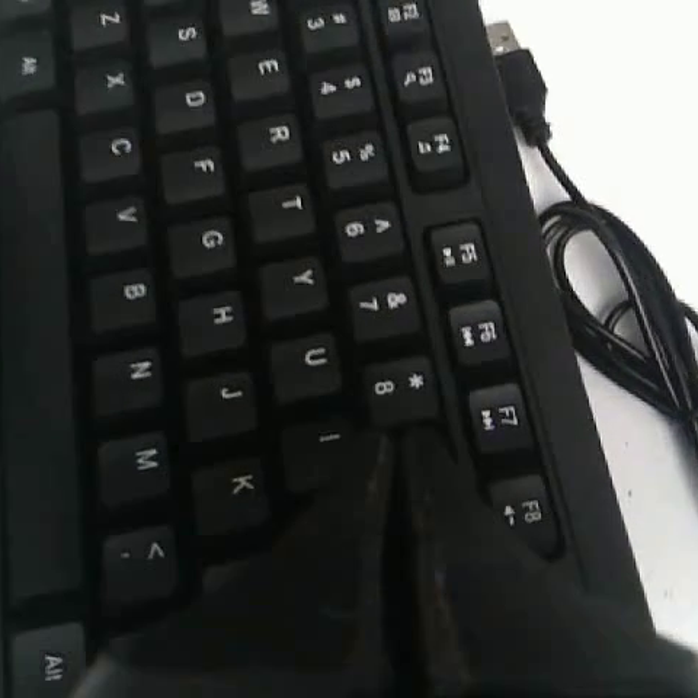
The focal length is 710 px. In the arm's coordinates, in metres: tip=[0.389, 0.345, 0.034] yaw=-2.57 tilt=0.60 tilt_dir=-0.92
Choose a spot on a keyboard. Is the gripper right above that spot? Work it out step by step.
Keyboard: at (234, 233)
Spot straight below the gripper: (399, 517)
Error right in the picture ≈ -0.037 m
Error up in the picture ≈ 0.062 m
Picture right, in the arm's axes = (cos(yaw), sin(yaw)) = (cos(-2.57), sin(-2.57)) = (-0.841, -0.541)
Picture up, in the arm's axes = (-sin(yaw), cos(yaw)) = (0.541, -0.841)
Move = error right × picture right + error up × picture up = -0.037 × (-0.841, -0.541) + 0.062 × (0.541, -0.841) = (0.065, -0.032) m
Target = tip + move = (0.389, 0.345) + (0.065, -0.032) = (0.454, 0.313) m
Distance to move = √(0.065² + (-0.032)²) = 0.072 m
Lined up (within 0.02 m)? 0.072 ≥ 0.02, so no
